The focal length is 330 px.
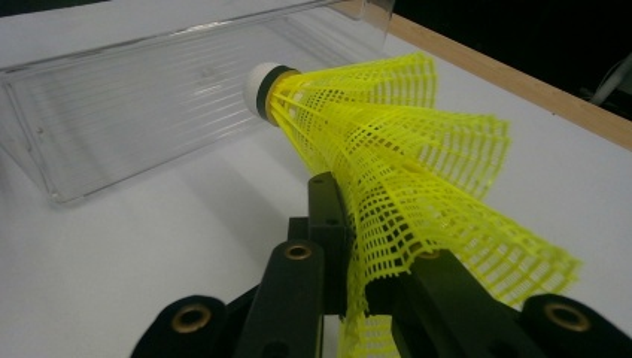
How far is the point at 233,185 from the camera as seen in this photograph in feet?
0.63

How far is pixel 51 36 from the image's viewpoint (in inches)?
11.10

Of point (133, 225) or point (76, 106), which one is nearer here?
point (133, 225)

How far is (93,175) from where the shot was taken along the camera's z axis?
0.615 ft

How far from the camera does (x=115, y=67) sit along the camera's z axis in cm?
26.1

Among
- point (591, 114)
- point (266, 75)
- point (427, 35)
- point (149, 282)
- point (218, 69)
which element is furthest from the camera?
point (427, 35)

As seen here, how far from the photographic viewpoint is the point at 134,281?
15.0 cm

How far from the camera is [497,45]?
1.36 meters

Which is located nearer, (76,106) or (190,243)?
(190,243)

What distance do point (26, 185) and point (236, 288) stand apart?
0.445ft

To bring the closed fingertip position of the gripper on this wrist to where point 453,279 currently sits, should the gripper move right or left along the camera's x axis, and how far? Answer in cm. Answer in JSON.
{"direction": "right", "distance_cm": 1.7}

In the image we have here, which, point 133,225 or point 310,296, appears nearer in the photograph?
point 310,296

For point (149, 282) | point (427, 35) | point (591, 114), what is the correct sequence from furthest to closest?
1. point (427, 35)
2. point (591, 114)
3. point (149, 282)

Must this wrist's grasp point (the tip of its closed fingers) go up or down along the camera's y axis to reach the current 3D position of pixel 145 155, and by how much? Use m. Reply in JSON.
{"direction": "up", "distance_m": 0.021}

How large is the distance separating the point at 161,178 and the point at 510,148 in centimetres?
24.4

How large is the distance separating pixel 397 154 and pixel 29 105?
261 millimetres

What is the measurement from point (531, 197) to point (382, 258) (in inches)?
7.57

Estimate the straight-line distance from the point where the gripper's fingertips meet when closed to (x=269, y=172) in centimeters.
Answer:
9.9

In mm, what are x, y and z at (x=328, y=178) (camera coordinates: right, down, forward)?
(4, 0, 93)

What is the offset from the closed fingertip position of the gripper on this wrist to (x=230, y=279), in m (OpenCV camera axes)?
(-0.050, 0.042, 0.043)

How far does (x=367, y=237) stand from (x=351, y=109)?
0.132 feet

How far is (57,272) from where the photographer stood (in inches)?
5.87

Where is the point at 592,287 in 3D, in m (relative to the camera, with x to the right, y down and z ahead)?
(0.147, 0.058, 0.171)

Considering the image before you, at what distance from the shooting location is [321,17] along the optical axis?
0.684 ft

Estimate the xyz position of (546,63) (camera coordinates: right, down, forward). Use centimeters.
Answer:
(91.9, -45.9, 127.9)

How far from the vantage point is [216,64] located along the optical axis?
10.92 inches

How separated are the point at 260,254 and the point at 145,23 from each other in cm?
28.0
